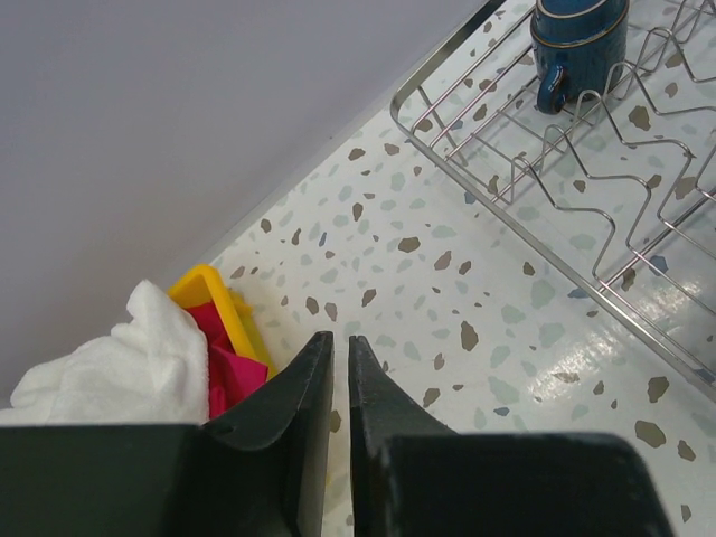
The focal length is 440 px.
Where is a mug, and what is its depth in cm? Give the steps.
Pixel: (577, 34)
Edge pixels: (535, 57), (624, 57)
Apparent size = 624 - 535 = 89 px
True size: about 6.6 cm
Distance = focal length * true size / apparent size = 440 * 6.6 / 89 = 32.6 cm
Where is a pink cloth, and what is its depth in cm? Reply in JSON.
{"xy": [237, 375], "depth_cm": 34.6}
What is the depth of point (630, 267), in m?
0.326
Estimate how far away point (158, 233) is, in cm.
48.0
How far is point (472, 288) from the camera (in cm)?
37.2
